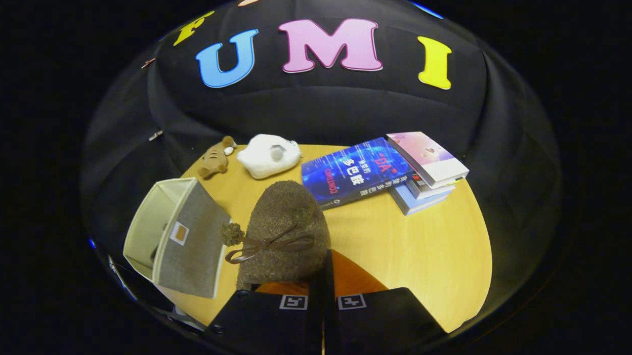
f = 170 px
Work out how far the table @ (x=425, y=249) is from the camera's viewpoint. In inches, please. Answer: 10.8 in.
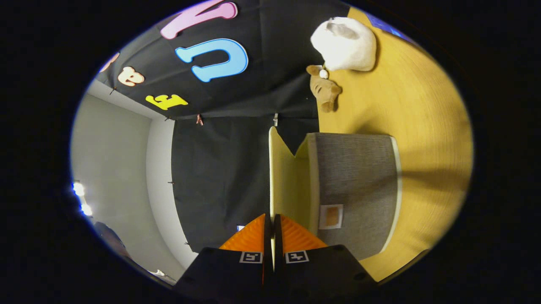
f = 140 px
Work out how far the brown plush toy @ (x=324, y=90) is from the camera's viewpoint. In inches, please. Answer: 16.0 in.
